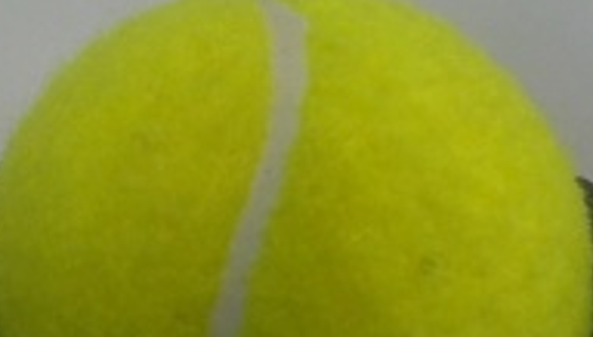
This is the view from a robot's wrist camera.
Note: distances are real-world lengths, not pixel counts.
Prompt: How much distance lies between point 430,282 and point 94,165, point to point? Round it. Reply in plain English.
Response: ~0.03 m

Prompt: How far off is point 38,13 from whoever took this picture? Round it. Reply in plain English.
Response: It's 0.19 m away.

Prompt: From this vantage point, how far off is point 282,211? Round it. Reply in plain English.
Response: The depth is 0.05 m.

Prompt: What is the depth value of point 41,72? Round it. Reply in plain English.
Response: That's 0.18 m.

